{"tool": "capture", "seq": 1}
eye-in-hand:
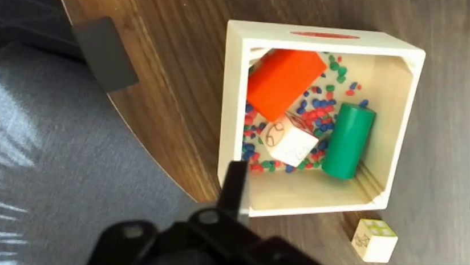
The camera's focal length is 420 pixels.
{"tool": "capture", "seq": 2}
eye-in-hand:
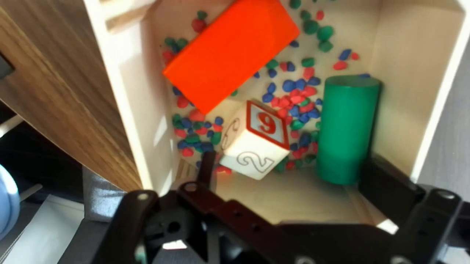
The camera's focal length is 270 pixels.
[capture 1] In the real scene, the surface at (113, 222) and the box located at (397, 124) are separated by 0.917 m, point to point.
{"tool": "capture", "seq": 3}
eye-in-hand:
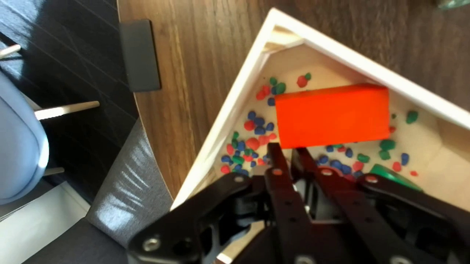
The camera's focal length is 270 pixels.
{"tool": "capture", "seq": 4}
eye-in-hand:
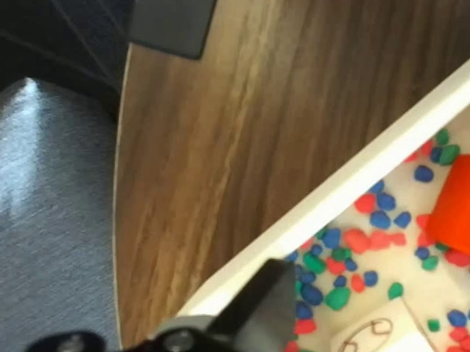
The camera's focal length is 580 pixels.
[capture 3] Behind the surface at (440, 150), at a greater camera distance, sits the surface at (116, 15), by 1.105 m.
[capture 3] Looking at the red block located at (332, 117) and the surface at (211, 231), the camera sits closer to the surface at (211, 231).
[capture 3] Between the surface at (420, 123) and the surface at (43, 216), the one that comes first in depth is the surface at (420, 123).
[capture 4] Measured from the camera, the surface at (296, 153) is 0.204 m away.
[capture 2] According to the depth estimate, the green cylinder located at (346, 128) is 0.153 m from the camera.
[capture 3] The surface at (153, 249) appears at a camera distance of 0.081 m.
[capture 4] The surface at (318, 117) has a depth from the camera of 0.202 m.
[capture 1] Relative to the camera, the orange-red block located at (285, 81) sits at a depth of 0.302 m.
